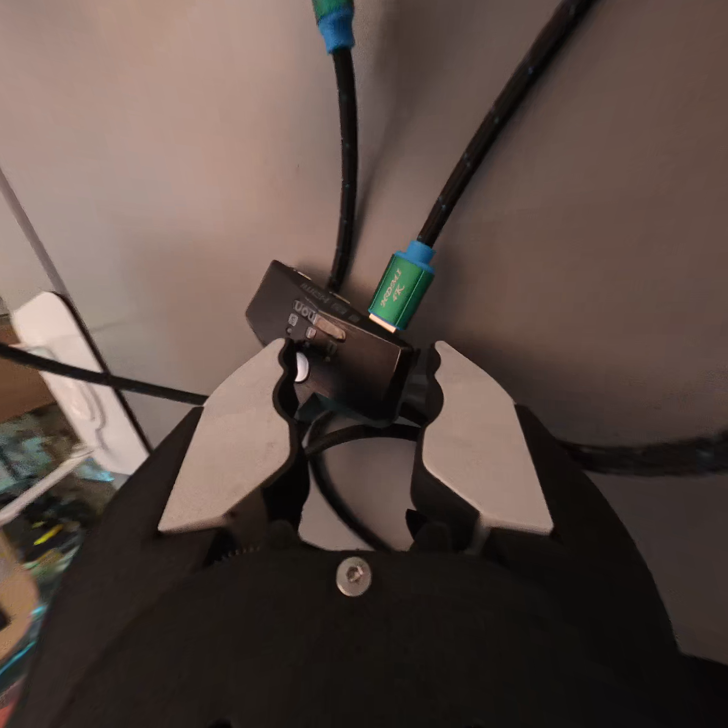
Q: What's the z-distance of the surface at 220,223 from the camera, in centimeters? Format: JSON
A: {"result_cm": 17.8}
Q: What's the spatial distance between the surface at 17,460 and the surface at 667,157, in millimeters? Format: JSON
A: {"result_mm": 5550}
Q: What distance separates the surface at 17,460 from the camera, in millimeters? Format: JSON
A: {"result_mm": 3577}
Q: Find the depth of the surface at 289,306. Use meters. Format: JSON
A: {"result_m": 0.138}
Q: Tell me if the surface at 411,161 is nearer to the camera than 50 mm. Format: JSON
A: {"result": false}
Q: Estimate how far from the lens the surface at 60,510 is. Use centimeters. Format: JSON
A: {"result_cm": 375.7}
